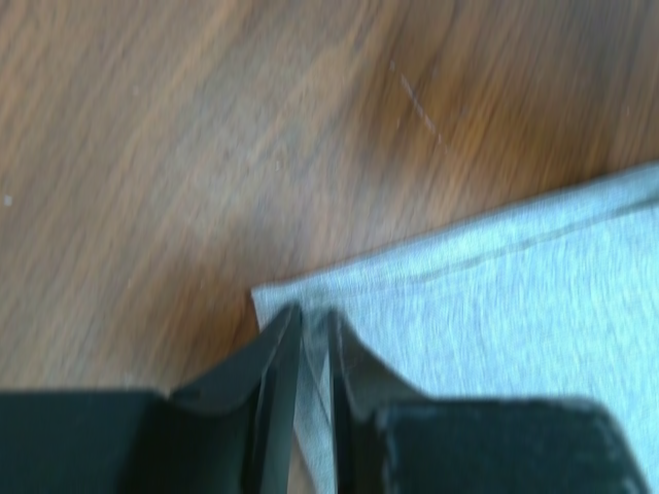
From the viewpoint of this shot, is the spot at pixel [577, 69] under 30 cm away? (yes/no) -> yes
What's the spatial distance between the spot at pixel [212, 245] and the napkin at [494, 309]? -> About 12.2 cm.
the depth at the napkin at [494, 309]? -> Roughly 17.5 cm from the viewpoint.
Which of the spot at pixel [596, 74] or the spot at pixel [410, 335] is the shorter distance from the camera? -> The spot at pixel [410, 335] is nearer the lens.
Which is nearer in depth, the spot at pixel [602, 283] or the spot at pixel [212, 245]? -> It's the spot at pixel [212, 245].
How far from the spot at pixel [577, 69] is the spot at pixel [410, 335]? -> Around 15.5 cm.
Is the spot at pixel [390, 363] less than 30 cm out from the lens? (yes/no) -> yes
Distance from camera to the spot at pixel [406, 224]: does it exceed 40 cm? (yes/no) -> no
